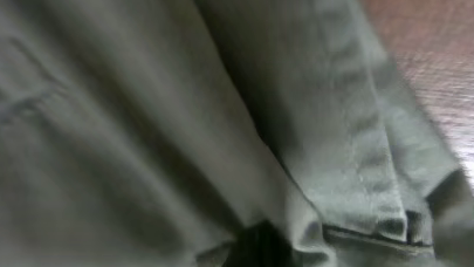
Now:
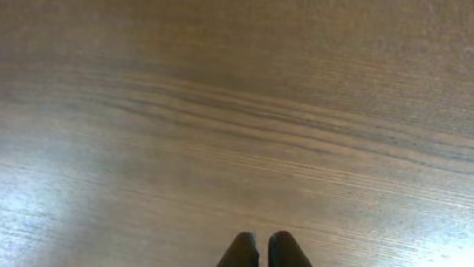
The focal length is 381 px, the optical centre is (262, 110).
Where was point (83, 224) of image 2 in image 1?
out of view
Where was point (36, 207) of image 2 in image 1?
out of view
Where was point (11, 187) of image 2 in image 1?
out of view
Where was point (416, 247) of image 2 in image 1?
out of view
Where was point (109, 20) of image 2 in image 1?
out of view
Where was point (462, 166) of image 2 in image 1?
out of view
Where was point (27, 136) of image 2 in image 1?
out of view
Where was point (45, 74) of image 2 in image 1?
out of view
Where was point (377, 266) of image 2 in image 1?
out of view
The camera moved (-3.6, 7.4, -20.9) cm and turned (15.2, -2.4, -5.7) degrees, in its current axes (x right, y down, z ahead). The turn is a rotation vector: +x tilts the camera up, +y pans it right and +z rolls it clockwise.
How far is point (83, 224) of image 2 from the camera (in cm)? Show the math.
Match in image 1: out of view, so can't triangulate
Depth by eye ≈ 35.7 cm
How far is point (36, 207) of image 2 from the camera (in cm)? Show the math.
Match in image 1: out of view, so can't triangulate
Depth by eye ≈ 36.3 cm
